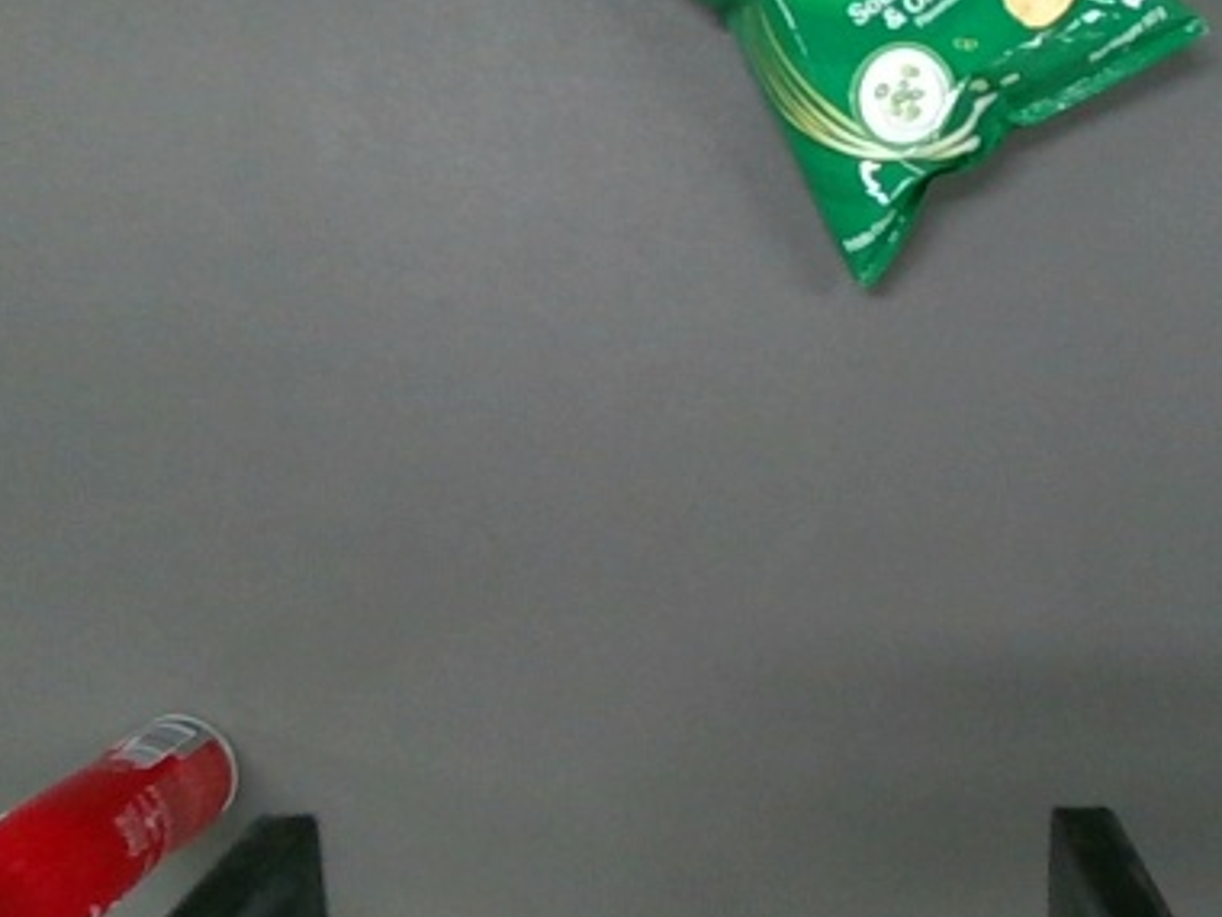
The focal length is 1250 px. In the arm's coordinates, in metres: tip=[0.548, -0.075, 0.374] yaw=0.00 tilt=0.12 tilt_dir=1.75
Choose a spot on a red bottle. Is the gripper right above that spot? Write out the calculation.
Red bottle: pixel (36, 863)
Spot straight below the gripper: (756, 497)
Error right in the picture ≈ -0.241 m
Error up in the picture ≈ -0.107 m
Picture right, in the arm's axes = (cos(yaw), sin(yaw)) = (cos(0.00), sin(0.00)) = (1.000, 0.000)
Picture up, in the arm's axes = (-sin(yaw), cos(yaw)) = (0.000, 1.000)
Move = error right × picture right + error up × picture up = -0.241 × (1.000, 0.000) + (-0.107) × (0.000, 1.000) = (-0.241, -0.107) m
Target = tip + move = (0.548, -0.075) + (-0.241, -0.107) = (0.307, -0.182) m
Length of the move = √((-0.241)² + (-0.107)²) = 0.264 m
Lined up (within 0.02 m)? 0.264 ≥ 0.02, so no
